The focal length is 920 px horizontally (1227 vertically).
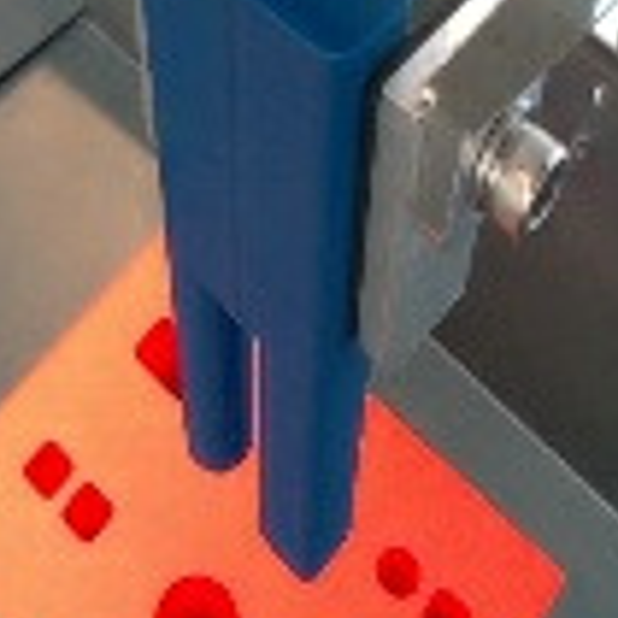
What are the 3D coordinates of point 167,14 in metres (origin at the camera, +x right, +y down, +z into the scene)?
(-0.019, -0.029, 0.123)

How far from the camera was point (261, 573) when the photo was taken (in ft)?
1.267

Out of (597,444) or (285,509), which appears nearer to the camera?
(285,509)

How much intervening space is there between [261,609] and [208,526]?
0.120ft

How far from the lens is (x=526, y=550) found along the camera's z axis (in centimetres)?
40.2

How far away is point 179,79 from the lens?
0.421 ft

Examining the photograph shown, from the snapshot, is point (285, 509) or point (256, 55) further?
point (285, 509)

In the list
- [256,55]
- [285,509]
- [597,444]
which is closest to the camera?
[256,55]

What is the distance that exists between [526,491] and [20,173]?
318 millimetres

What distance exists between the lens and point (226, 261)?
143 mm

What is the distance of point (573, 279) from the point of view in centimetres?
44.6

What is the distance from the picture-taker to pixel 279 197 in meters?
0.125

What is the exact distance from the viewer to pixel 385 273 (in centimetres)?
12.3

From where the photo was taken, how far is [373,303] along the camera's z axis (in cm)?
12.9

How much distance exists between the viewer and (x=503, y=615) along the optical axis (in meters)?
0.388

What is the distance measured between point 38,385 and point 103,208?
0.135m

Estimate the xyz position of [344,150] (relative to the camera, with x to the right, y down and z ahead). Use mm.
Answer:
(4, -15, 115)

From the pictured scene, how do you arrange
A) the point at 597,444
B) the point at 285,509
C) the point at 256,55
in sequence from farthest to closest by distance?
1. the point at 597,444
2. the point at 285,509
3. the point at 256,55

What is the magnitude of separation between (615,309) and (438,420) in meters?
0.100

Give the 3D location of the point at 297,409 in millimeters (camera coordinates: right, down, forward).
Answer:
(-2, 12, 150)

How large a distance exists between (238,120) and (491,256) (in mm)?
362
